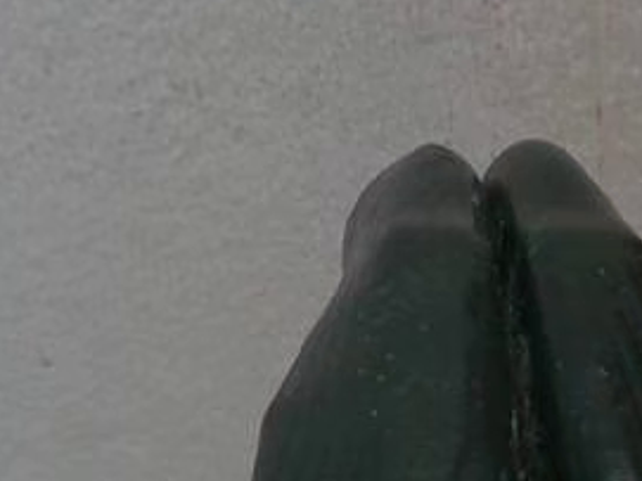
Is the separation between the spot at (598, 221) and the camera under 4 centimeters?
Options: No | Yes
No
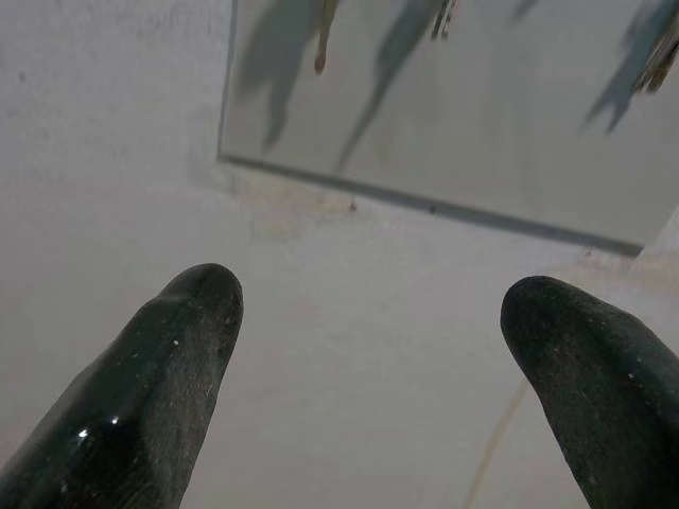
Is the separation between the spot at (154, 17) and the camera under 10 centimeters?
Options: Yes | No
No
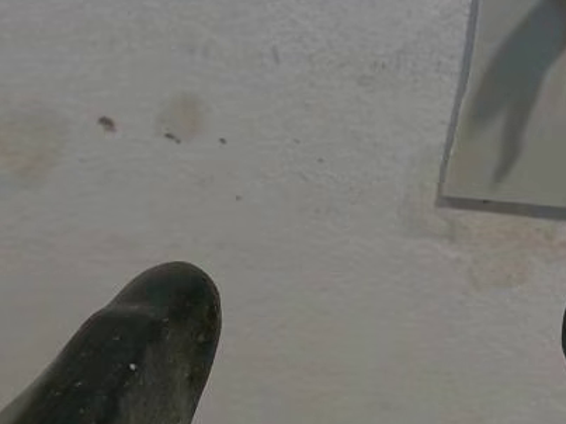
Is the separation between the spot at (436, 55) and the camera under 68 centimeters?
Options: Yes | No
Yes
